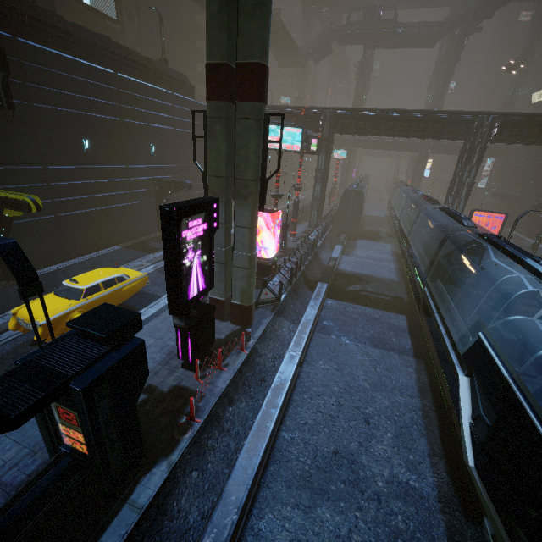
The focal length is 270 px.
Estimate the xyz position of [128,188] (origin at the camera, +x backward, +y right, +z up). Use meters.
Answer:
(-21.48, -11.31, 6.55)

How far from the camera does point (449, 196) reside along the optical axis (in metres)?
27.3

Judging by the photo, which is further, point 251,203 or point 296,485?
point 251,203

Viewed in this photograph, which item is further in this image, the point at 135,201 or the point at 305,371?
the point at 135,201

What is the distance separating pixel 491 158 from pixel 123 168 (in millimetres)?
64489

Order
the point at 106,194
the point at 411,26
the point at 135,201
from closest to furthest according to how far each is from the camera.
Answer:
1. the point at 106,194
2. the point at 135,201
3. the point at 411,26

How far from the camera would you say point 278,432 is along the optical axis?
920 cm

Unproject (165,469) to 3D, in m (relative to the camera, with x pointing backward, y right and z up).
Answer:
(-6.88, -2.68, -5.04)

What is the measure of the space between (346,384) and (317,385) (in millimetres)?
1285

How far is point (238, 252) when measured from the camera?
1141 cm

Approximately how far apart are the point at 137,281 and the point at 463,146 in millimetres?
31246

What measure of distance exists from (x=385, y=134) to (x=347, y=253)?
39.5 feet

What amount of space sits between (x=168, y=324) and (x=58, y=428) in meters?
6.50

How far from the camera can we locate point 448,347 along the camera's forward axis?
931cm

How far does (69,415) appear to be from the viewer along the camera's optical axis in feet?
18.5

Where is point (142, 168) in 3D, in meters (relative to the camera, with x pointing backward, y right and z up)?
(-22.42, -10.62, 8.51)

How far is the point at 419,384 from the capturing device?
1171 centimetres

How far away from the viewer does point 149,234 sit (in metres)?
24.9

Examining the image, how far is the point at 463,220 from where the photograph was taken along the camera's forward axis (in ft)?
46.2

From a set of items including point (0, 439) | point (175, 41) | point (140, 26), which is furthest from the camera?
point (175, 41)

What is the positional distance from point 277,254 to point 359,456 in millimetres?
15788

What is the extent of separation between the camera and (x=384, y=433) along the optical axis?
9.48m
